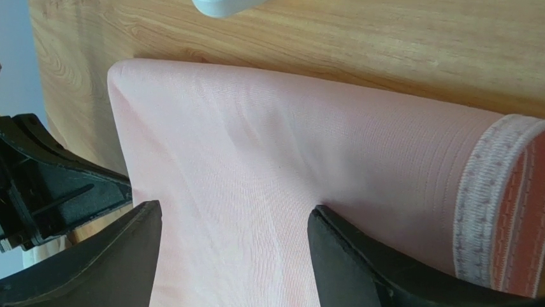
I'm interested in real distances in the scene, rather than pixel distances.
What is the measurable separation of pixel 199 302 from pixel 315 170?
16.3 cm

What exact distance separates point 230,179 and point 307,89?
77 millimetres

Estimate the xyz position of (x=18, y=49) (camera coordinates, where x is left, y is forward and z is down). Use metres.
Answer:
(0.373, 0.575, -0.153)

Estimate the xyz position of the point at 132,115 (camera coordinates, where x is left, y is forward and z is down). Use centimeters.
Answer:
(8.8, 25.4, -2.4)

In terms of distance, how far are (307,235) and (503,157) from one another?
8.4 cm

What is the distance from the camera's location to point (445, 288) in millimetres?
73

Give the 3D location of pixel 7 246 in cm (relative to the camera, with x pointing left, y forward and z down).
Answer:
(18.6, 27.2, 6.5)

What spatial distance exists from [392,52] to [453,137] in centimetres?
3.2

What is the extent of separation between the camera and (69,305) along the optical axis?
68 mm

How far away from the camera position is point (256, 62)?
166 millimetres

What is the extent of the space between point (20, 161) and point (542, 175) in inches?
12.29

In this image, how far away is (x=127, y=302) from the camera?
4.01 inches

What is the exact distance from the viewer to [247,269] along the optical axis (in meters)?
0.204

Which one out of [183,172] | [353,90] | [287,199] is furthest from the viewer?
[183,172]

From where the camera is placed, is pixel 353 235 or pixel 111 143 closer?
pixel 353 235

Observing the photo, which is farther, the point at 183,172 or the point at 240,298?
the point at 183,172

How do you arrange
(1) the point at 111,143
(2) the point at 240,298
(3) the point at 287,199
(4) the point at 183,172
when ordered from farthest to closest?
(1) the point at 111,143
(4) the point at 183,172
(2) the point at 240,298
(3) the point at 287,199

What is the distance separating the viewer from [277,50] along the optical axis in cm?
15.5

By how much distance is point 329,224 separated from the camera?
0.124 m

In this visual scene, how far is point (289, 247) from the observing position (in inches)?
6.74

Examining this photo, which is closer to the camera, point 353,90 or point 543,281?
point 543,281

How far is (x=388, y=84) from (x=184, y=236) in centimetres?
17.8

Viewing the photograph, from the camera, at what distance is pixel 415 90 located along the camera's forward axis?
11.5 centimetres
